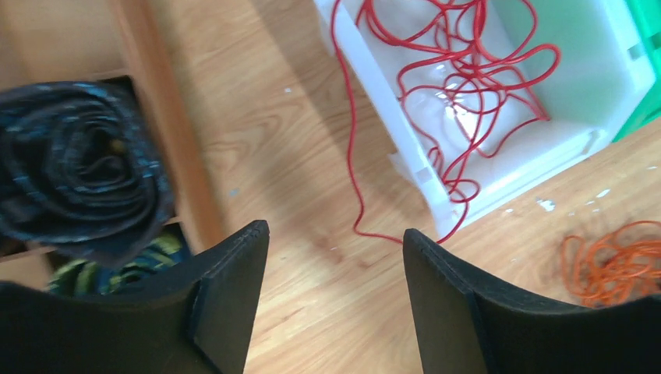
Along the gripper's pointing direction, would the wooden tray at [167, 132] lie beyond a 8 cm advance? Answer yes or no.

No

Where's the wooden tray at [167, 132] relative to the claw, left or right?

For the wooden tray at [167, 132], it's left.

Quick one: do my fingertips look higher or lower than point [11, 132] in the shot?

The fingertips are lower in the shot.

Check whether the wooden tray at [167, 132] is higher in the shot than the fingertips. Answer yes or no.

Yes.

